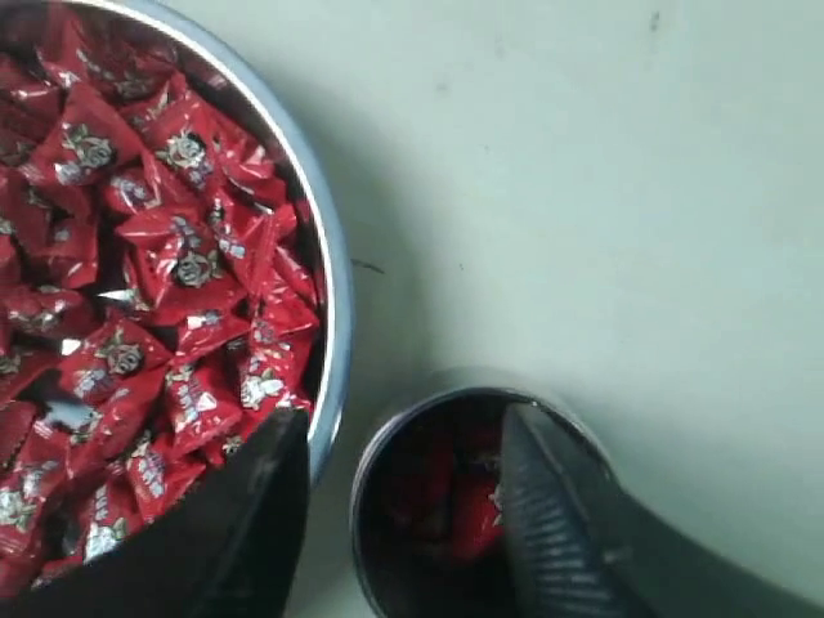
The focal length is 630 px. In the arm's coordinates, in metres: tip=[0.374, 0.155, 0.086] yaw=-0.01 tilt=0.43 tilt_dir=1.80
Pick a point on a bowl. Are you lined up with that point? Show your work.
Bowl: at (227, 83)
Where the gripper would land: (434, 390)
Gap right in the picture ≈ -0.069 m
Gap up in the picture ≈ 0.102 m
Picture right, in the arm's axes = (cos(yaw), sin(yaw)) = (cos(-0.01), sin(-0.01)) = (1.000, -0.010)
Picture up, in the arm's axes = (-sin(yaw), cos(yaw)) = (0.010, 1.000)
Move = gap right · picture right + gap up · picture up = -0.069 · (1.000, -0.010) + 0.102 · (0.010, 1.000) = (-0.068, 0.103) m
Target = tip + move = (0.374, 0.155) + (-0.068, 0.103) = (0.306, 0.258) m
Length of the move = √((-0.068)² + 0.103²) = 0.123 m
Lined up (within 0.02 m)? 0.123 ≥ 0.02, so no
